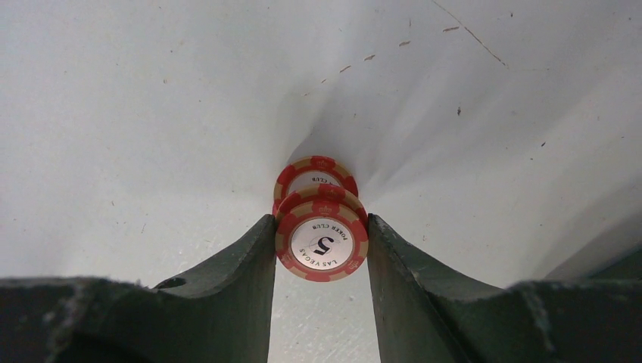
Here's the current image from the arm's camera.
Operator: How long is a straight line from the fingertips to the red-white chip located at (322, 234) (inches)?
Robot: approx. 0.8 inches
